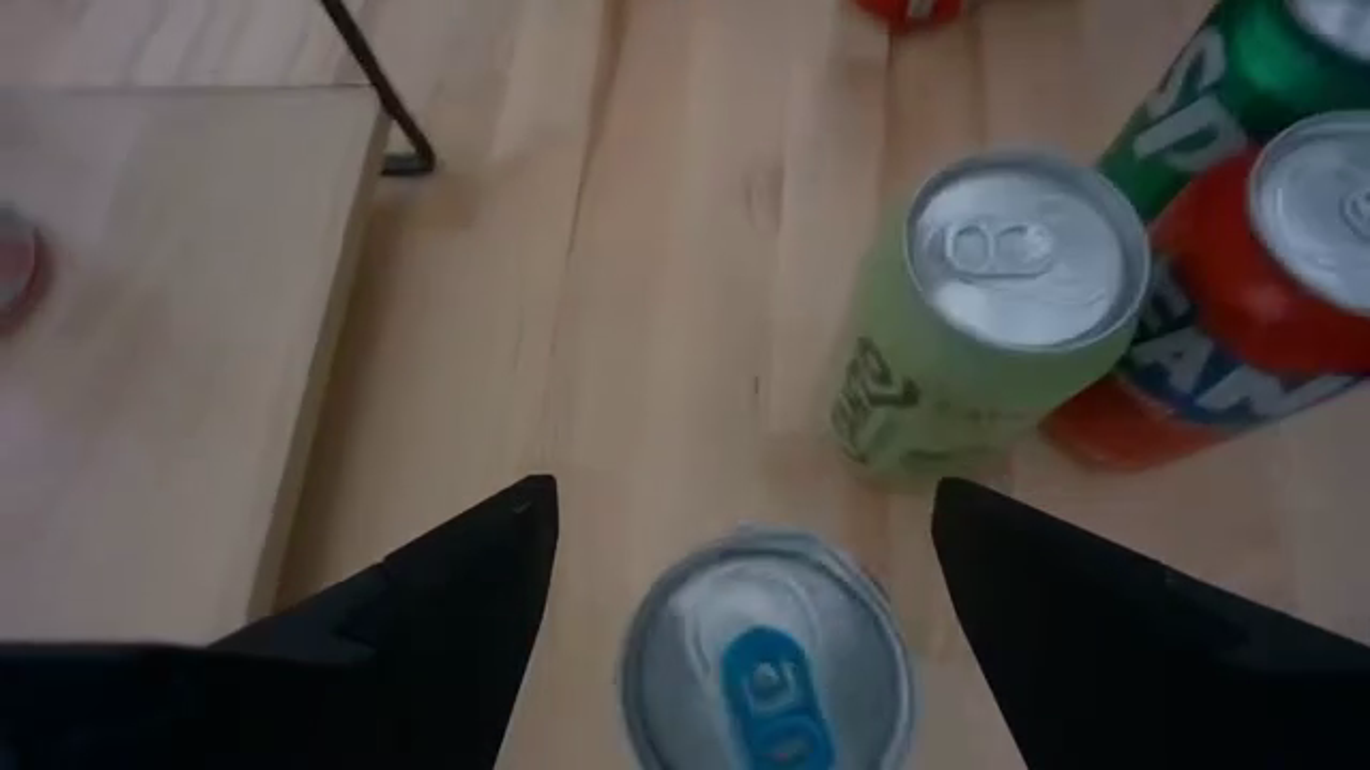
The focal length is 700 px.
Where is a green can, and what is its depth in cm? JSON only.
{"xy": [1007, 268], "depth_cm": 15.3}
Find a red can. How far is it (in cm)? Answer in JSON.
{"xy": [1249, 349], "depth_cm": 16.3}
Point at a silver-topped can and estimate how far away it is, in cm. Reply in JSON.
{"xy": [763, 672], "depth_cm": 12.0}
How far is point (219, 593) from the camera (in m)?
0.22
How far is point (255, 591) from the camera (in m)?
0.22
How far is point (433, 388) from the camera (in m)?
0.29
